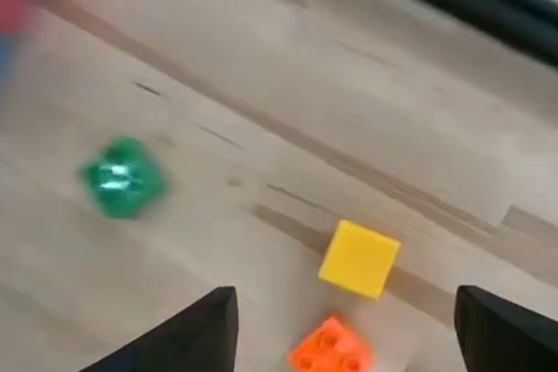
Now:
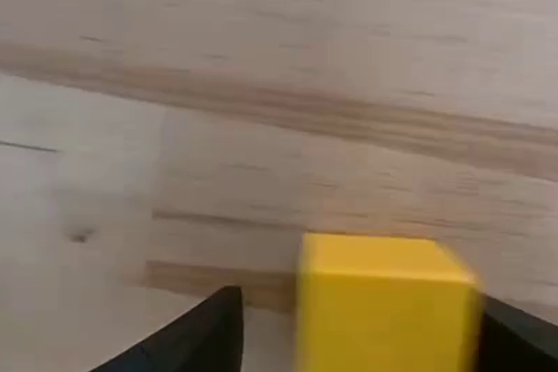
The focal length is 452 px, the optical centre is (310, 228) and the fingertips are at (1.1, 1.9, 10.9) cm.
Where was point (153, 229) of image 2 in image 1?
[264, 191]
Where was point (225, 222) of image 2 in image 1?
[296, 198]
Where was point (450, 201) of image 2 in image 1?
[398, 222]
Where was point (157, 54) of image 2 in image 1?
[292, 120]
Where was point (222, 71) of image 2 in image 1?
[316, 135]
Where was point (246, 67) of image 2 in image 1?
[326, 137]
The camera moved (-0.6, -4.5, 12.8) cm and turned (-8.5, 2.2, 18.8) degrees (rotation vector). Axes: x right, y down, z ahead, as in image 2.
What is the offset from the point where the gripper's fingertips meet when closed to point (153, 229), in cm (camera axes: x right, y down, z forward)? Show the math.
Match in image 1: (264, 191)
Lens distortion: small
With the camera's turn undone = (264, 191) rotated by (8.5, -2.2, -18.8) degrees = (225, 143)
Shift in y = 143 - 229 = -86 px
Pixels from centre = 143 - 228 = -85 px
Depth = (focal length · move down - pixels from centre · move ahead) / shift = (452 · (-4.5) - (-85) · 12.8) / (-86) = (-2034 - (-1088)) / (-86) = -946 / (-86) = 11.0 cm
Right of the camera = (x - centre x) · depth / focal length = (153 - 310) · 11.0 / 452 = -3.8 cm
Down from the camera = (y - centre y) · depth / focal length = (229 - 228) · 11.0 / 452 = 0.0 cm
From the fingertips = (right, down, depth) - fingertips = (-3.8, 0.0, 11.0) - (1.1, 1.9, 10.9) = (-4.9, -1.9, 0.1) cm
Between the fingers? maybe
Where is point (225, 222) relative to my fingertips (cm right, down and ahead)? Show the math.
Match in image 1: (296, 198)
Lens distortion: small
With the camera's turn undone = (296, 198) rotated by (8.5, -2.2, -18.8) degrees = (258, 140)
Shift in y = 140 - 222 = -82 px
Pixels from centre = 140 - 228 = -88 px
Depth = (focal length · move down - pixels from centre · move ahead) / shift = (452 · (-4.5) - (-88) · 12.8) / (-82) = (-2034 - (-1126.4)) / (-82) = -907.6 / (-82) = 11.1 cm
Right of the camera = (x - centre x) · depth / focal length = (225 - 310) · 11.1 / 452 = -2.1 cm
Down from the camera = (y - centre y) · depth / focal length = (222 - 228) · 11.1 / 452 = -0.1 cm
From the fingertips = (right, down, depth) - fingertips = (-2.1, -0.1, 11.1) - (1.1, 1.9, 10.9) = (-3.2, -2.0, 0.2) cm
Between the fingers? no
